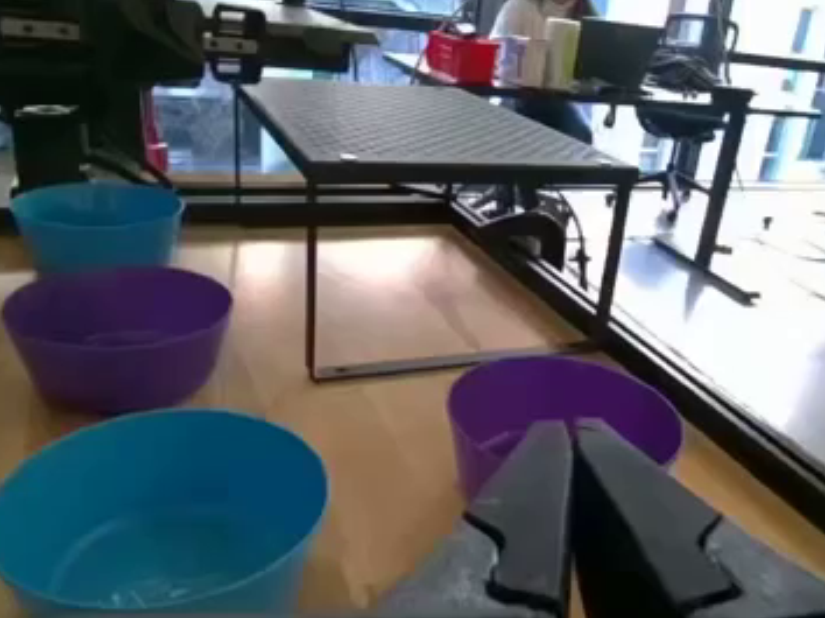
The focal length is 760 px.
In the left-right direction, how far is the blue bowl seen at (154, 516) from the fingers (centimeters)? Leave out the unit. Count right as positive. -16.1
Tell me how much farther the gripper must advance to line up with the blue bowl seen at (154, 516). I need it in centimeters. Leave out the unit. 18.0
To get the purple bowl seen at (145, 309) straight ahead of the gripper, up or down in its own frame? down
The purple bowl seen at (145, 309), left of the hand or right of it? left
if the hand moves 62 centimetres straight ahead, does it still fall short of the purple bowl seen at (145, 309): No.
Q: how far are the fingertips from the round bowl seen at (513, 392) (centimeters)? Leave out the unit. 31.4
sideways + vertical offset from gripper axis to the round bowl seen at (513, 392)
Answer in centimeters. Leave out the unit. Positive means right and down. (-0.5, 12.9)
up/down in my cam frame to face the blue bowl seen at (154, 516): down
